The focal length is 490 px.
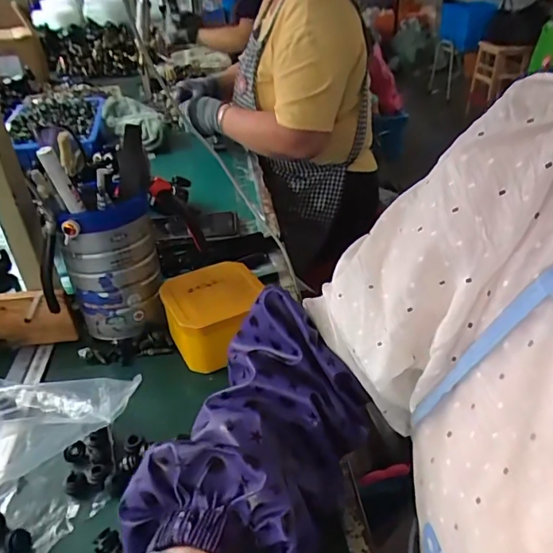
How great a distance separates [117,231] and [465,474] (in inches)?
15.16

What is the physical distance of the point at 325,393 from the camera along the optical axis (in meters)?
0.317

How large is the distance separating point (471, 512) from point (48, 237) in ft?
1.411

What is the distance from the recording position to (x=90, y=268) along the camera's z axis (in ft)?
1.661

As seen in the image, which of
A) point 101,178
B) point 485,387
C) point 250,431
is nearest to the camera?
point 485,387

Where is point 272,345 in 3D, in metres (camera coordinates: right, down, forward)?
(-0.003, 0.047, 0.334)

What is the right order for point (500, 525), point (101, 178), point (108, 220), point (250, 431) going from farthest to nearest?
point (101, 178) → point (108, 220) → point (250, 431) → point (500, 525)

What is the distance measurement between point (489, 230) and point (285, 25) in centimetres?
82.2

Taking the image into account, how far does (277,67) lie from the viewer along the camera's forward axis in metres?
0.922

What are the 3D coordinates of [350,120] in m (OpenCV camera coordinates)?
(0.153, -0.322, 1.009)

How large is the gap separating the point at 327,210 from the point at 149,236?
0.600 m

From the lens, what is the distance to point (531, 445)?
196 mm

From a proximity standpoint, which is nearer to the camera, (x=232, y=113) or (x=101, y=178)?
(x=101, y=178)

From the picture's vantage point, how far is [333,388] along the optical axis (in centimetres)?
31.6

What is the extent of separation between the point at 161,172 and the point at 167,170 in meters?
0.017

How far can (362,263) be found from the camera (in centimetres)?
30.1

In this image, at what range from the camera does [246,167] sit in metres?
1.020

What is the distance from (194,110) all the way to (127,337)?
672 millimetres

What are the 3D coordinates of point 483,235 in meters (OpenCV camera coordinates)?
(0.095, -0.019, 0.224)

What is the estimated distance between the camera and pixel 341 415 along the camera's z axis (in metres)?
0.318

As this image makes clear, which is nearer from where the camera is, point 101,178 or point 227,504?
point 227,504

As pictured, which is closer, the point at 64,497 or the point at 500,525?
the point at 500,525

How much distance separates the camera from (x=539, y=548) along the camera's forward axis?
0.624ft
